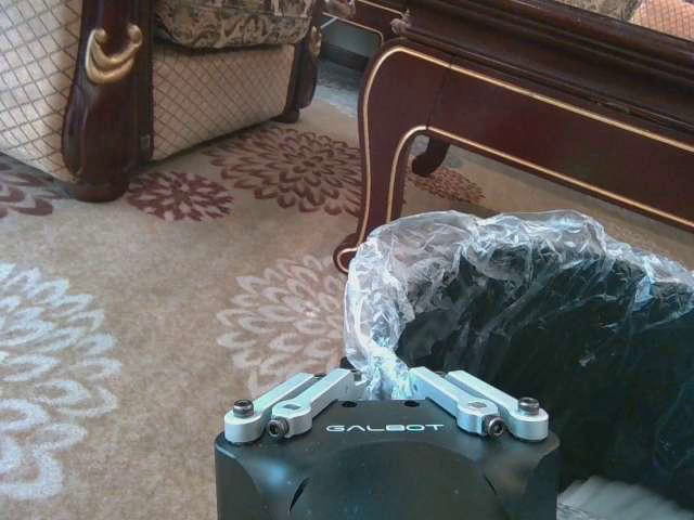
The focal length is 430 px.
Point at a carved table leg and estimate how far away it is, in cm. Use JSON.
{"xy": [394, 113], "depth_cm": 67.1}
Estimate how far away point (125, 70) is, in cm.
71.7
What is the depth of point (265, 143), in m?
1.283
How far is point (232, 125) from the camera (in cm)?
115.6
